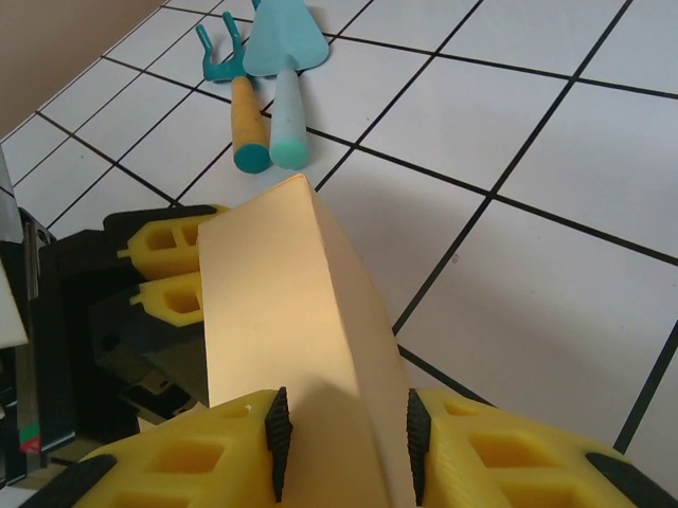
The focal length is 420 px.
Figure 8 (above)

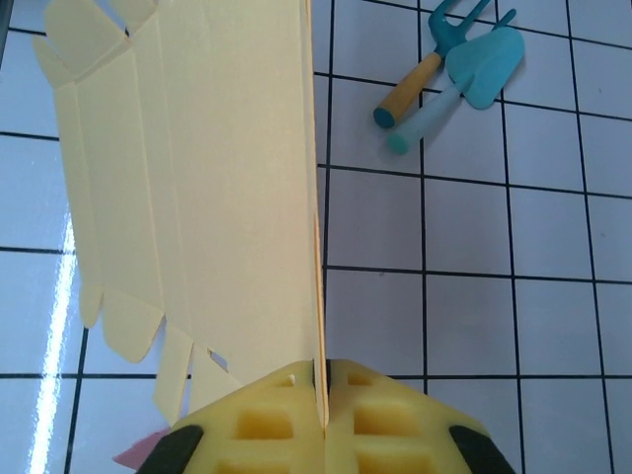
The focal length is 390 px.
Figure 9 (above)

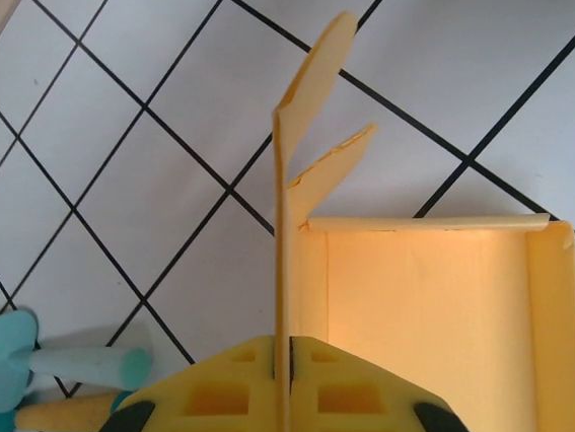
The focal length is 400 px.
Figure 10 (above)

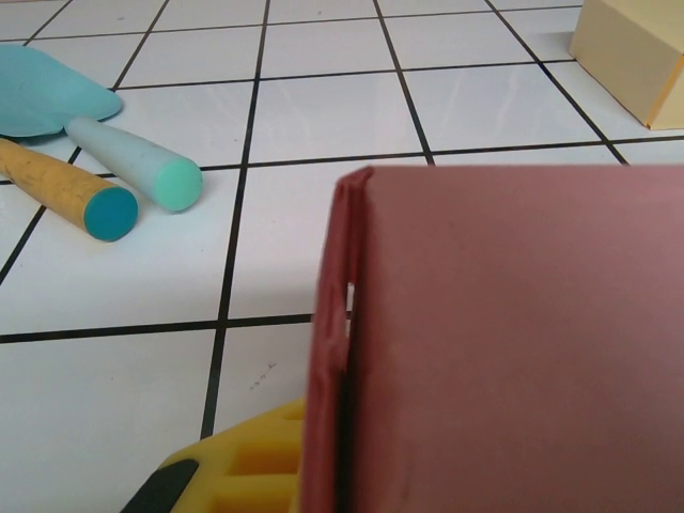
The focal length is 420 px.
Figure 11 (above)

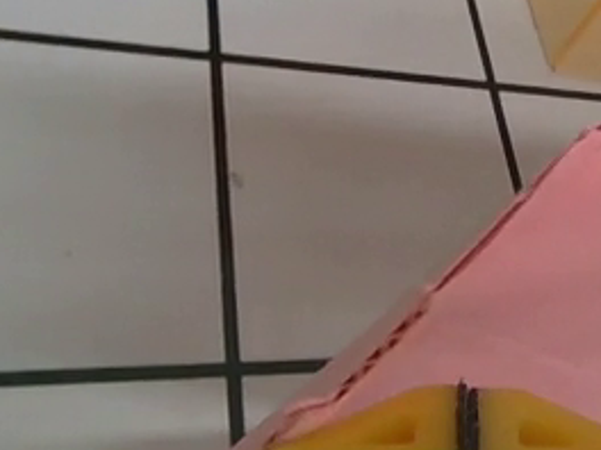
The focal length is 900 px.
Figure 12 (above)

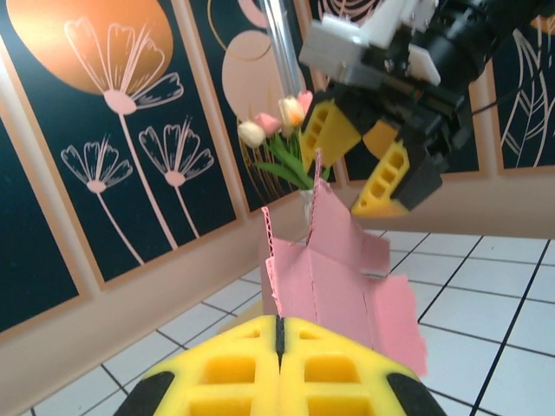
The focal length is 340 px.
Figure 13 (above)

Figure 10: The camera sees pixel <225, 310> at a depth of 25 centimetres.
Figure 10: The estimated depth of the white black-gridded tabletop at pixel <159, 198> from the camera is 28 centimetres.
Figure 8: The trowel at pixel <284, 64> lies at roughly 34 centimetres from the camera.
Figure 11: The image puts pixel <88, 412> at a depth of 14 centimetres.
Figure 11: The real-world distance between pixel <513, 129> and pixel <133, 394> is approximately 23 centimetres.
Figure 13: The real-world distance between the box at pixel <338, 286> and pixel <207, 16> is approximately 75 centimetres.
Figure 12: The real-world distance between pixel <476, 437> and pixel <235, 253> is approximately 18 centimetres.
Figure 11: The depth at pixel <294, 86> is 29 centimetres.
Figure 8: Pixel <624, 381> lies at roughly 17 centimetres from the camera.
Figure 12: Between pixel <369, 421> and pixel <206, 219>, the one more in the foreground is pixel <369, 421>.
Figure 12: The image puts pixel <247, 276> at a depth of 26 centimetres.
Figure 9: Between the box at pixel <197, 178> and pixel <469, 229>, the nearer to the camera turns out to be the box at pixel <197, 178>.
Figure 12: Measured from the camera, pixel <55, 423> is 23 centimetres away.
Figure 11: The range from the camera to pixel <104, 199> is 18 centimetres.
